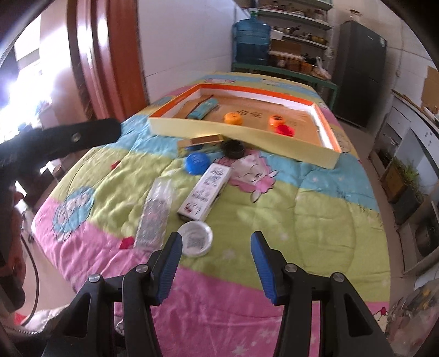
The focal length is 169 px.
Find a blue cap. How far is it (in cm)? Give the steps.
Location: (196, 162)
Edge pixels: (189, 173), (204, 153)
Span in the image = sqrt((204 - 189)^2 + (173 - 153)^2) = 25 px
Actual span ≈ 3.1 cm
Depth = focal length * actual span / span in the image = 169 * 3.1 / 25 = 21.0 cm
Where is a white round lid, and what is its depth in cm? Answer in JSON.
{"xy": [196, 238], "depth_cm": 14.4}
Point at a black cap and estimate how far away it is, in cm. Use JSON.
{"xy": [232, 149], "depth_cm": 21.7}
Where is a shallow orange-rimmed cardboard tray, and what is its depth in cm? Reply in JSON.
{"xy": [247, 134], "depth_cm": 21.1}
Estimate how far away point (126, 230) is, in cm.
14.8
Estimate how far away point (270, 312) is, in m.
0.101
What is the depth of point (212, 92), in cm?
38.4
